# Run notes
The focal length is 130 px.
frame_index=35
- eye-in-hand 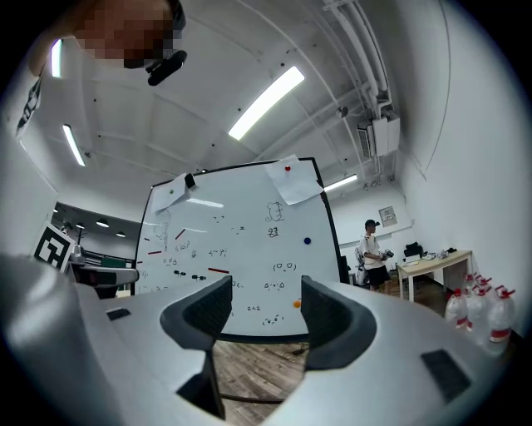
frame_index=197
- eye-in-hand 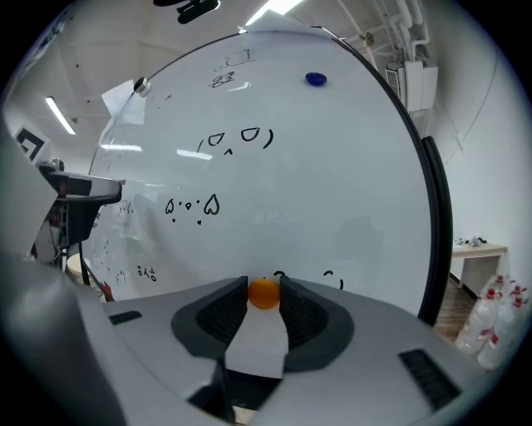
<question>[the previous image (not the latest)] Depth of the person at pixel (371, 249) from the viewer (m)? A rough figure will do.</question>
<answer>1.55</answer>
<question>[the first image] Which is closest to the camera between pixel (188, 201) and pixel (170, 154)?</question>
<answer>pixel (188, 201)</answer>
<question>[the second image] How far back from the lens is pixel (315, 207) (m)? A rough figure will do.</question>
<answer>0.10</answer>
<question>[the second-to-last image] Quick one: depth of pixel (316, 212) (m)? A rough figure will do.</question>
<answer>0.57</answer>
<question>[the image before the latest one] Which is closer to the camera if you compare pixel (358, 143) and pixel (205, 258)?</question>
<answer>pixel (205, 258)</answer>
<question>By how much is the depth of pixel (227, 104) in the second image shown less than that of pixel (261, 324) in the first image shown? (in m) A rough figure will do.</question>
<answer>0.28</answer>
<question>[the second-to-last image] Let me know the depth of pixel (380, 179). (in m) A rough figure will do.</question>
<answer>3.22</answer>
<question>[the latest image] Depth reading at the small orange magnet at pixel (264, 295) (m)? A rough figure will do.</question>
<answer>0.10</answer>
